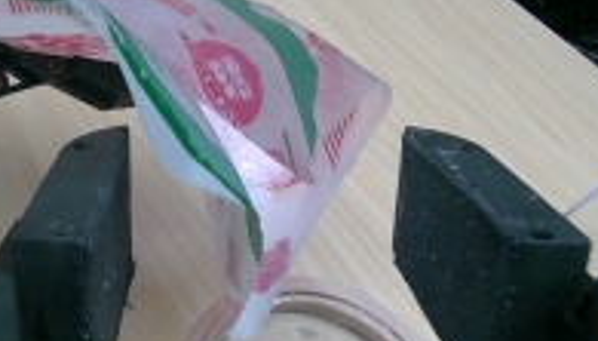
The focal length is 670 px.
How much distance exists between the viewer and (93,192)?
7.8 cm

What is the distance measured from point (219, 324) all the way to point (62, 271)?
4.71 inches

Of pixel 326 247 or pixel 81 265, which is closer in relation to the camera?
pixel 81 265

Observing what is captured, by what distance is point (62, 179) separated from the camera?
80 millimetres

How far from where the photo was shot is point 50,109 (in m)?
0.340

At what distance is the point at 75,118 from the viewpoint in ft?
1.120

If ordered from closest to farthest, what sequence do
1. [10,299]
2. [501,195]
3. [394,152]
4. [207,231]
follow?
[10,299] → [501,195] → [207,231] → [394,152]

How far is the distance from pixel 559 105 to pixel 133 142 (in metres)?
0.307

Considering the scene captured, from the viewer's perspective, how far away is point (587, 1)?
1.879m

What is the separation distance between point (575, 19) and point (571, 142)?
1556 mm

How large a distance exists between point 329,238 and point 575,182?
18.2 cm

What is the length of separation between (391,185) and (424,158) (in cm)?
28.9

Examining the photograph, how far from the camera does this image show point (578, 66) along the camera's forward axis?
539mm

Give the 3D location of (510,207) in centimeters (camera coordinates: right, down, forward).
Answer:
(2.4, 0.4, 8.1)

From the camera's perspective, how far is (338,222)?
1.150 ft

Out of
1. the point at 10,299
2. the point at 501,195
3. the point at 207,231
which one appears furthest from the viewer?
the point at 207,231

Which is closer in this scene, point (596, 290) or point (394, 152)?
point (596, 290)

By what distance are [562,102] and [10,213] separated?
0.381 meters

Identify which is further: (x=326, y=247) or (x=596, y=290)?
(x=326, y=247)

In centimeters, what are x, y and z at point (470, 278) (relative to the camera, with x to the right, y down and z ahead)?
(2.0, 1.3, 8.3)

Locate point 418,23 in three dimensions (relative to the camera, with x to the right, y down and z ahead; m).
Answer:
(0.088, -0.112, 0.515)

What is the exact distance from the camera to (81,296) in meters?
0.069

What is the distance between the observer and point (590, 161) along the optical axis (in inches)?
17.94
